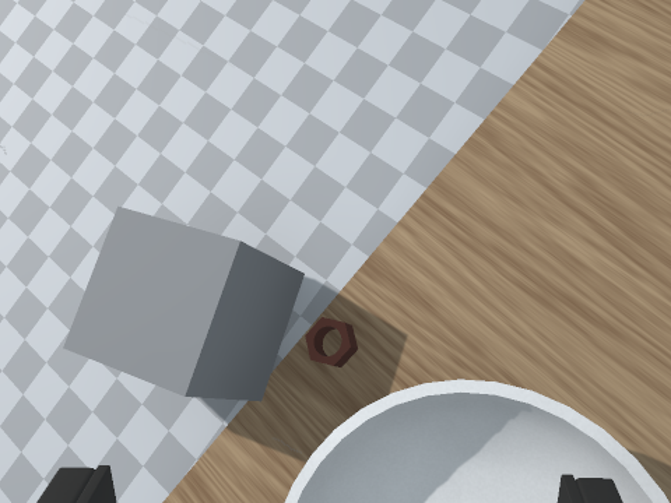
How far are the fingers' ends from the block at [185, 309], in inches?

2.5

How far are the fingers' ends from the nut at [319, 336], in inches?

2.6

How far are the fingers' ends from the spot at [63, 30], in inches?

8.9

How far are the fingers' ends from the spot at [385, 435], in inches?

1.4

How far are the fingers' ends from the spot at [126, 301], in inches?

3.1

